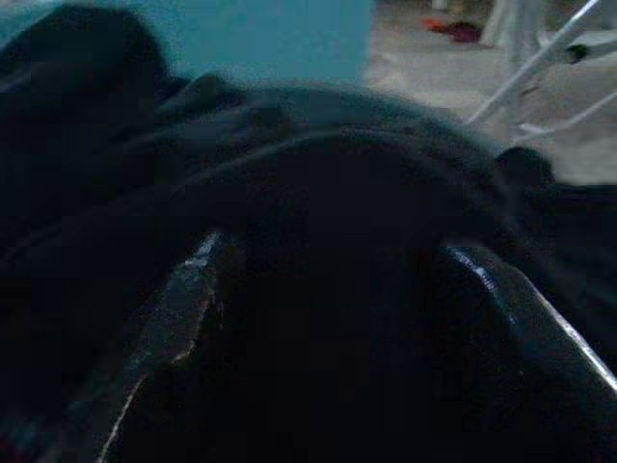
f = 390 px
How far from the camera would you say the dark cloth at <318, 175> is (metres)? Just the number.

0.108

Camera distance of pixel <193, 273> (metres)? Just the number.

0.075

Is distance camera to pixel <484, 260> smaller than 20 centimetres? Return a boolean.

True

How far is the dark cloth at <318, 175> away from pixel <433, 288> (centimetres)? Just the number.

4.3

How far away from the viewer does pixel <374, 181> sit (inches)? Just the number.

4.3

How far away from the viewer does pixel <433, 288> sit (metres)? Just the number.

0.092

